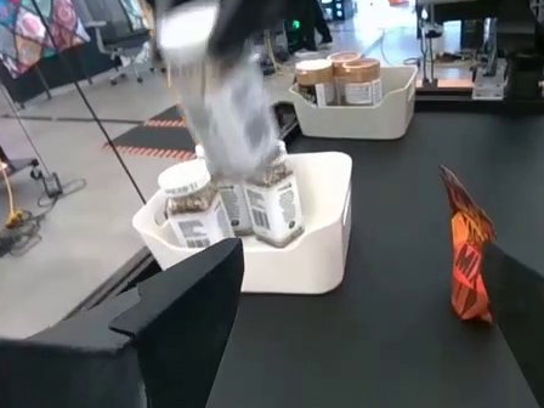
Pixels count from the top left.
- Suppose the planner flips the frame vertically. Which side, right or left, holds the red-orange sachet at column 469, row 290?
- Right
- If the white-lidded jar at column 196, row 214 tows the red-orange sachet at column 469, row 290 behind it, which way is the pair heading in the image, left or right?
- Left
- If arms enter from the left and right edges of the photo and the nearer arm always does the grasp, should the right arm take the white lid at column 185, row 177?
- No
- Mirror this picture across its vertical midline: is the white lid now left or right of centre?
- Right
